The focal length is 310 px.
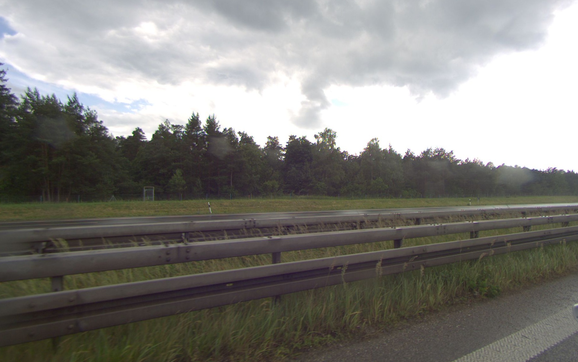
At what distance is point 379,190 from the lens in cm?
6679

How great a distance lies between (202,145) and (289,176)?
739 inches

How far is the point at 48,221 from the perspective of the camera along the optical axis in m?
4.29

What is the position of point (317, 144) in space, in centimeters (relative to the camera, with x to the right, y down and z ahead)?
(600, -744, 6487)

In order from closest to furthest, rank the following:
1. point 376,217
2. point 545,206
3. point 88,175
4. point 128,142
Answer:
point 376,217
point 545,206
point 88,175
point 128,142

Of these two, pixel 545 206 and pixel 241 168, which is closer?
pixel 545 206

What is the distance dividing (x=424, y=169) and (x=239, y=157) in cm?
4708

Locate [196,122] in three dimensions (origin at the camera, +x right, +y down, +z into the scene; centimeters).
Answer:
(-1607, -974, 5357)

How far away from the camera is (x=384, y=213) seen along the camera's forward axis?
736 centimetres

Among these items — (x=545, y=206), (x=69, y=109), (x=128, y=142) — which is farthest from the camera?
(x=128, y=142)

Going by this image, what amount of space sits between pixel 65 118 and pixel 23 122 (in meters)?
4.77

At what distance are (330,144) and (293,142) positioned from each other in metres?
9.78

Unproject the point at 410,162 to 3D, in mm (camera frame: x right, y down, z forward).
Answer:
(30692, -4501, 76525)

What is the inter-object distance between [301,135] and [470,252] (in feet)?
216

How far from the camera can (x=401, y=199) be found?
5236cm

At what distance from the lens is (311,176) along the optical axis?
5964 centimetres

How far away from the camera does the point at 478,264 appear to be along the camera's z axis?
197 inches

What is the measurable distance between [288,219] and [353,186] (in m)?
58.9

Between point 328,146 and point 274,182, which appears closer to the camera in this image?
point 274,182

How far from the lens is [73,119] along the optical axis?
128 feet

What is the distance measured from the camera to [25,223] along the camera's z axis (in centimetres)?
405

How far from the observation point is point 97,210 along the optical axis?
29.1 m

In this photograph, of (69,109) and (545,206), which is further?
(69,109)
